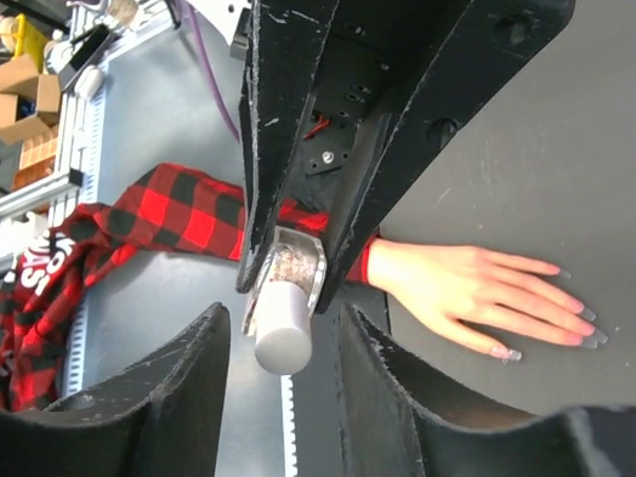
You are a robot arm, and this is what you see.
Query: Tell which is farther away: point <186, 458> or point <340, 197>.
Result: point <340, 197>
Query: please estimate depth for point <363, 465>
Measure in centimetres. Number only.
Result: 9.6
Query: How far is point <529, 402> from where the picture was taken in centimetres? Number only.
Result: 40.8
Query: How far do you reckon point <529, 402> is from point <363, 465> in centimetres? Number only.
Result: 36.9
Query: Camera-to-point <300, 180> range in centimetres? Number only.
Result: 57.7
Query: What distance is point <180, 317> from the camera at in centimetres? Number only.
Result: 61.0
Query: Say the depth of point <358, 63>. Measure in centimetres. Number only.
Result: 15.2
Query: What's the length of the vector from point <358, 63> to point <180, 317> in centimetres? Number only.
Result: 52.2
